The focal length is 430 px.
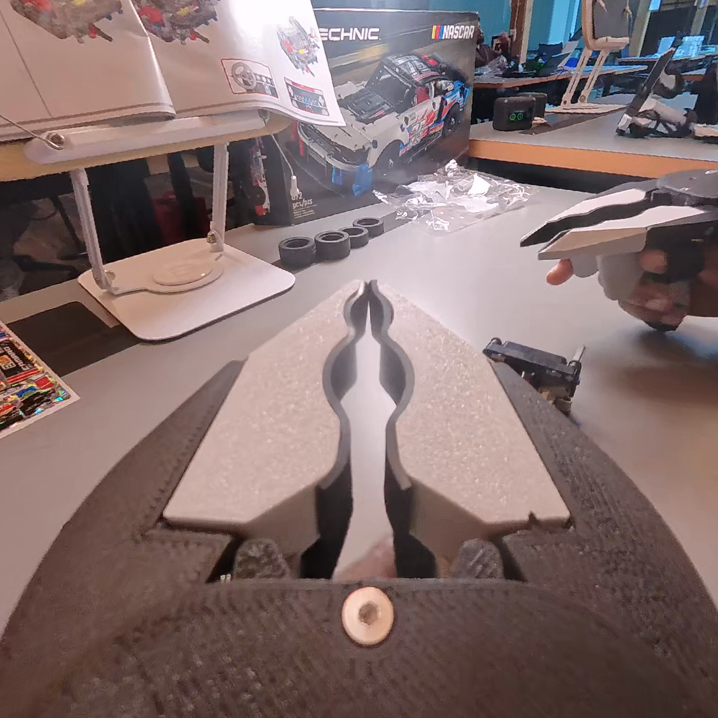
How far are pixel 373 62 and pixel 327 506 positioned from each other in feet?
2.19

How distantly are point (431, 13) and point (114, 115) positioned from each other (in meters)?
0.51

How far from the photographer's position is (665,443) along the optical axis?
260mm

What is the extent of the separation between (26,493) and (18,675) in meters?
0.26

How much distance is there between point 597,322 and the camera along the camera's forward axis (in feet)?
1.22

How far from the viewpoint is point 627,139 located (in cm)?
72.7

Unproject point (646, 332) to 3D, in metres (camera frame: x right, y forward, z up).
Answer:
(0.243, 0.354, 0.024)

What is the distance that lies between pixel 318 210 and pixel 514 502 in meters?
0.62

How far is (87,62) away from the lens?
310 mm

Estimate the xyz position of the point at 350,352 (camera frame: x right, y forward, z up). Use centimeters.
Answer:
(-0.2, 10.3, 0.2)

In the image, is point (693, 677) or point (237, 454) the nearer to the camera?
point (693, 677)

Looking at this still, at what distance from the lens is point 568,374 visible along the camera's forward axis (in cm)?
25.1

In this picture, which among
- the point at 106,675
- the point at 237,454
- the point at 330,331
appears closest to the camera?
the point at 106,675

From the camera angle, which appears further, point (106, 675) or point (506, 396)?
point (506, 396)

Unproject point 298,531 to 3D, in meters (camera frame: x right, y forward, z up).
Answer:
(-0.010, 0.072, -0.027)

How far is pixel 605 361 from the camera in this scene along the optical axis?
12.85 inches

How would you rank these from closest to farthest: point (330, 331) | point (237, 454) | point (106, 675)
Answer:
point (106, 675)
point (237, 454)
point (330, 331)

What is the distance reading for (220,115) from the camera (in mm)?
384

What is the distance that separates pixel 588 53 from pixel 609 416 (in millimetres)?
1155

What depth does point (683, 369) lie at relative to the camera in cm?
31.4

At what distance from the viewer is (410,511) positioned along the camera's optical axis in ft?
0.24

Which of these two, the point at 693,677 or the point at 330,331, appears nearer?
the point at 693,677

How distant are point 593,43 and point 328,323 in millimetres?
1266
